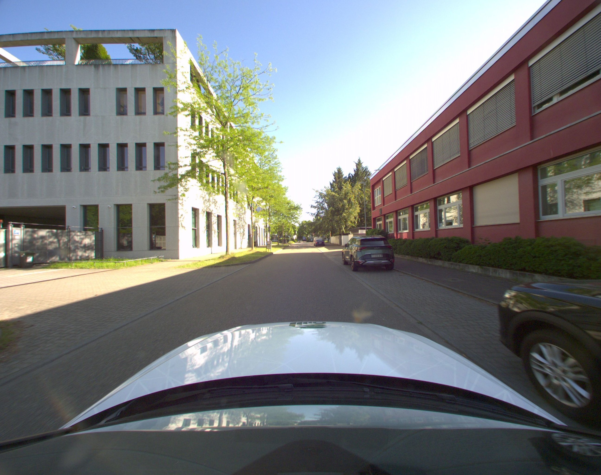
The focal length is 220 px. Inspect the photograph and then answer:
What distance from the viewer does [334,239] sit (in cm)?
4819

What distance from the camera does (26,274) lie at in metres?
10.4

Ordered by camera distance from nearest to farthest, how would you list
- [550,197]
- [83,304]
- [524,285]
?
[524,285] → [83,304] → [550,197]

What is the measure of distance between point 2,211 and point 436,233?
35.7 m

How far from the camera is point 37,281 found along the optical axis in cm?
872

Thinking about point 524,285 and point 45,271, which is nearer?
point 524,285

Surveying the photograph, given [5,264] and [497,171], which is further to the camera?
[5,264]

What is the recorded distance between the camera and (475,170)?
33.9ft

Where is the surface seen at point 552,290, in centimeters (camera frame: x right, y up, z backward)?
(223, -48, -202)

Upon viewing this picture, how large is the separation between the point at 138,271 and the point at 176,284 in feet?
16.7

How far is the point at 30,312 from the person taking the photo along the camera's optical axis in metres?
4.82

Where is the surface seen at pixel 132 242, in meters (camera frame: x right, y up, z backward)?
(-13.85, -0.47, -18.14)

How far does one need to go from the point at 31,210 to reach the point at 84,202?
6.84 meters

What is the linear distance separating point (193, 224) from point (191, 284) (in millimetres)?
15238

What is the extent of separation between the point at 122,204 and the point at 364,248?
19.7 meters

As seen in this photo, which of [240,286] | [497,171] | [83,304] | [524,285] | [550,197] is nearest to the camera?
[524,285]

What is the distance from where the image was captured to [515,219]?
8830 mm

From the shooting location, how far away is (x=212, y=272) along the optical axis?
10997 mm

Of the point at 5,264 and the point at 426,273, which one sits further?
the point at 5,264

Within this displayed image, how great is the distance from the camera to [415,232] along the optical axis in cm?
1677

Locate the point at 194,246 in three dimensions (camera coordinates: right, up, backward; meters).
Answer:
(-10.66, -0.99, -21.74)

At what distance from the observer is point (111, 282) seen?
842 centimetres

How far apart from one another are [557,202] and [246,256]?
16982 millimetres
